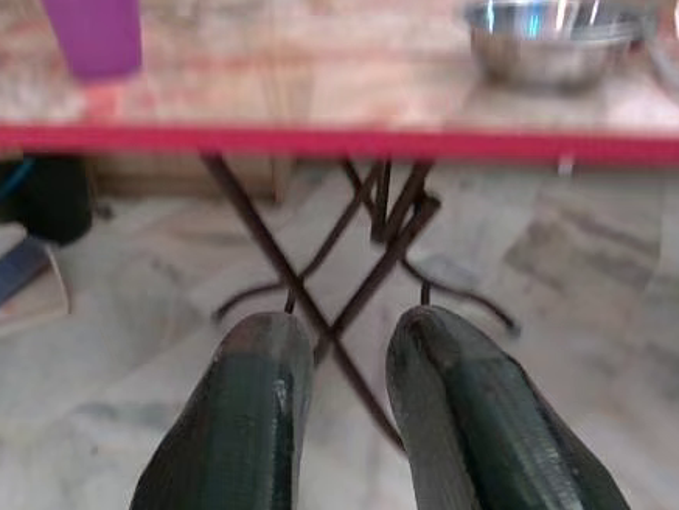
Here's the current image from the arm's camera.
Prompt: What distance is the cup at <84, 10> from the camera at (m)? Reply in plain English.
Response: In camera coordinates, the cup at <84, 10> has a depth of 0.448 meters.

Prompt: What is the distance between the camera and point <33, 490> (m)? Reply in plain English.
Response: From the viewpoint of this photo, point <33, 490> is 0.995 meters away.

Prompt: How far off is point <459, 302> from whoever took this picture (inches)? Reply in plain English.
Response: Point <459, 302> is at a depth of 55.8 inches.

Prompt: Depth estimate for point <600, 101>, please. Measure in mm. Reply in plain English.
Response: The distance from the camera to point <600, 101> is 413 millimeters.

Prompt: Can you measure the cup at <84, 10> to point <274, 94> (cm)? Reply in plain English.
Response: The real-world distance between the cup at <84, 10> and point <274, 94> is approximately 14.9 centimeters.

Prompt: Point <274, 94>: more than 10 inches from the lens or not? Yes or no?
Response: yes

